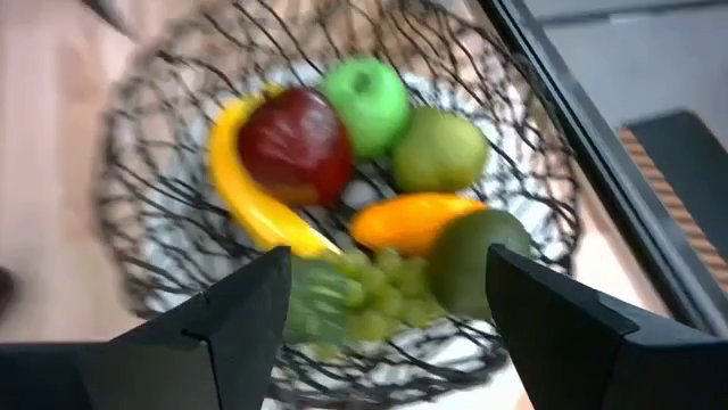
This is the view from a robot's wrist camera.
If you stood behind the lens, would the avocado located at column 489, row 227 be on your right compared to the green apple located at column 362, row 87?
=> Yes.
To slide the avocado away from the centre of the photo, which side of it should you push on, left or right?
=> Left.
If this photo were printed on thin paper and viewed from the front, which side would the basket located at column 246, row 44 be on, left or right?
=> Left.
